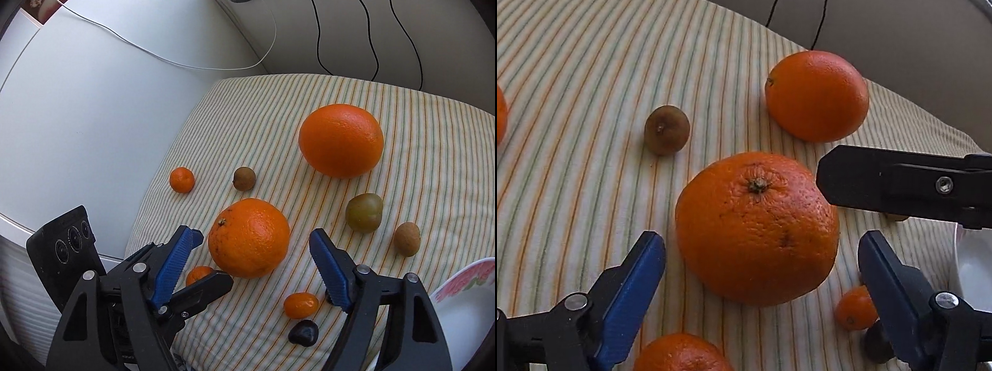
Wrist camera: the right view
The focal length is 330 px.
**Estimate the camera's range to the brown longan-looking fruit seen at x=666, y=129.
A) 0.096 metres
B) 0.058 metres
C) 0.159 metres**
C

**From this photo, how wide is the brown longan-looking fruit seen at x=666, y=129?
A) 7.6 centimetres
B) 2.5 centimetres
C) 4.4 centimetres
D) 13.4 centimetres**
B

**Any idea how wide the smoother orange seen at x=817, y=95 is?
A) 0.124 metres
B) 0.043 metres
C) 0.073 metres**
C

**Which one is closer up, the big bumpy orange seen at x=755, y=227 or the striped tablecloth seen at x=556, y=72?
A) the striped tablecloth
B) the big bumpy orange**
B

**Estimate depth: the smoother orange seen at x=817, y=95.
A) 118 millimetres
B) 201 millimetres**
B

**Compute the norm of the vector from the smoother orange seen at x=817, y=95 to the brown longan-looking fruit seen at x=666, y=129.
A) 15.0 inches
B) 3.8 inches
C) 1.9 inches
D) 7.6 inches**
B

